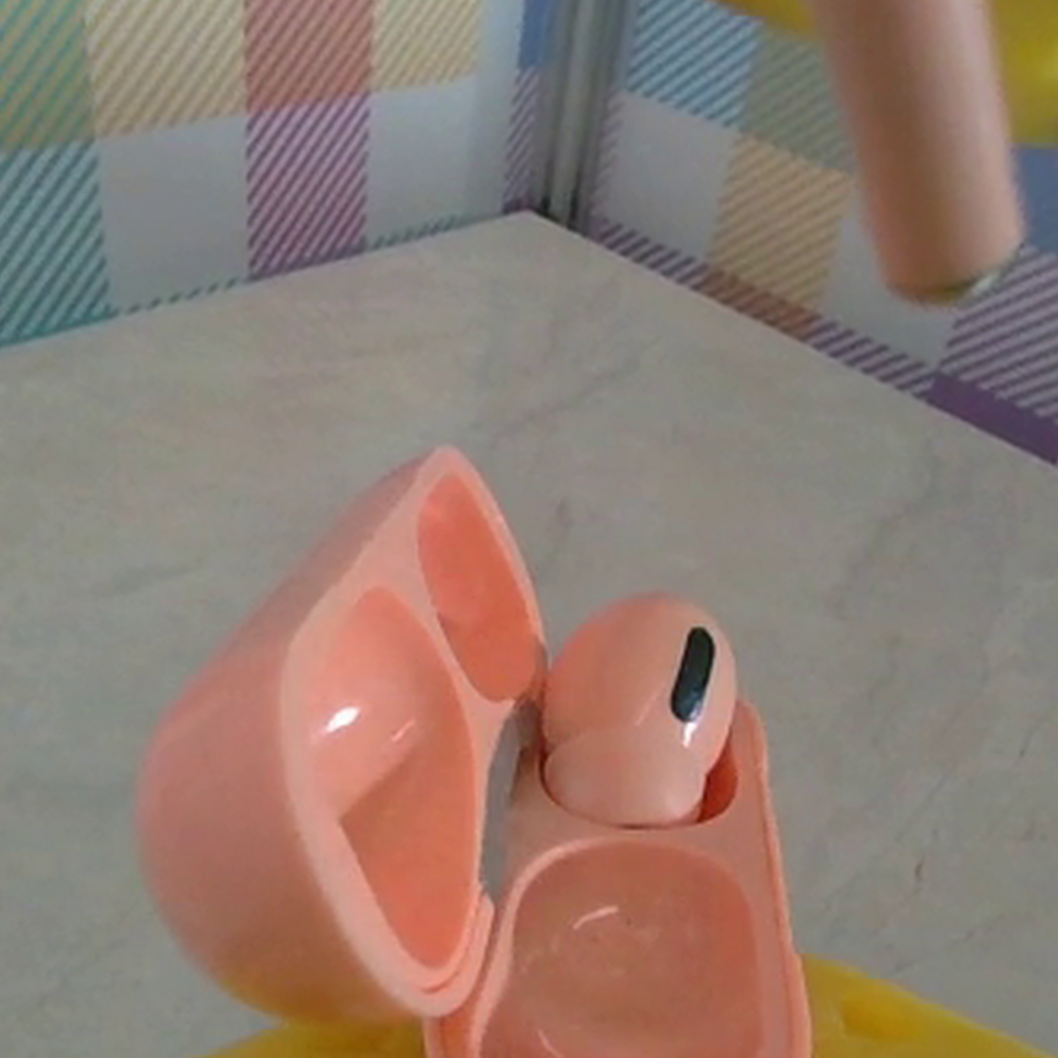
Horizontal direction for moving the pebble-shaped salmon-pink charging case at pixel x=619, y=1024 to the lid at pixel x=280, y=860? (left/right) left
If the robot picked up the small salmon-pink earbud at pixel x=638, y=692, which horizontal direction would it need to carry it to reach the lid at pixel x=280, y=860? left
Considering the gripper fingers open to 30 mm, is the small salmon-pink earbud at pixel x=638, y=692 narrow enough to fit between them? (yes/no) yes
